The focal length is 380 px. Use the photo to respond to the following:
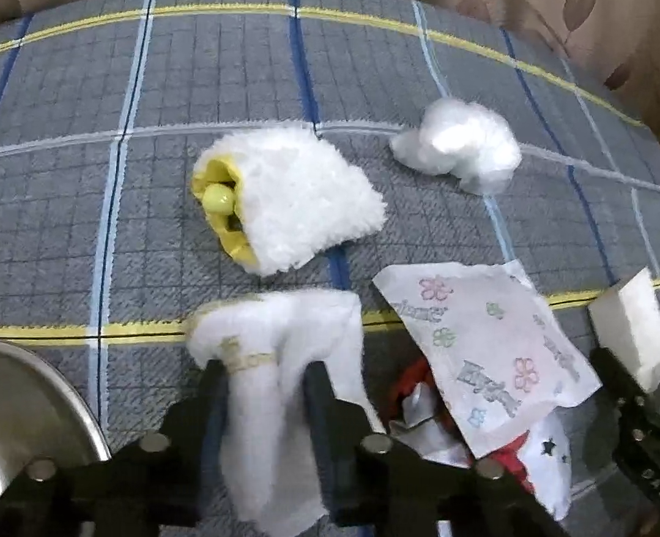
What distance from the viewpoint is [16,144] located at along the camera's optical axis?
147 millimetres

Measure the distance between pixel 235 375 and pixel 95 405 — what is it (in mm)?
64

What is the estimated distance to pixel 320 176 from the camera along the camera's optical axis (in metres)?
0.127

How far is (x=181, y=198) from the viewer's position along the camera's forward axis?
160mm

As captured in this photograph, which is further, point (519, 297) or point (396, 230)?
point (396, 230)

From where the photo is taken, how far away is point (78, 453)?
10.2 cm

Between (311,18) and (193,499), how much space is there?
10.94 inches

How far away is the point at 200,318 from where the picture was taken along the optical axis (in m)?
0.119

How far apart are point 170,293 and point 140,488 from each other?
0.314 feet

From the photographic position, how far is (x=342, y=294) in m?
0.135

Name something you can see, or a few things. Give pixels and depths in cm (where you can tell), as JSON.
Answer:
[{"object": "red-and-white star-print fabric", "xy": [541, 466], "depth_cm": 12.6}, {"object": "grey plaid bedsheet", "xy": [39, 191], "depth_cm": 14.2}, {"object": "gold-stitched band", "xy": [252, 362]}, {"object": "white flower-printed wrapper", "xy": [492, 356], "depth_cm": 12.3}, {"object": "crumpled clear plastic bag", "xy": [458, 145]}]

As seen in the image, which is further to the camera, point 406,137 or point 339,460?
point 406,137

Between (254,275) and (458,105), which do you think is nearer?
(254,275)

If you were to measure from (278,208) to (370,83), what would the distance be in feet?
0.486

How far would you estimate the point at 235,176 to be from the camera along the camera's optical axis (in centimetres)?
11.2

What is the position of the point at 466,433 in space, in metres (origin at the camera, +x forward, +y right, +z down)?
(0.108, 0.046, 0.053)

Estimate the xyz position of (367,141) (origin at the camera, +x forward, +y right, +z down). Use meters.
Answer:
(0.199, 0.023, -0.069)

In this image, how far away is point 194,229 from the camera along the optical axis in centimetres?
15.6
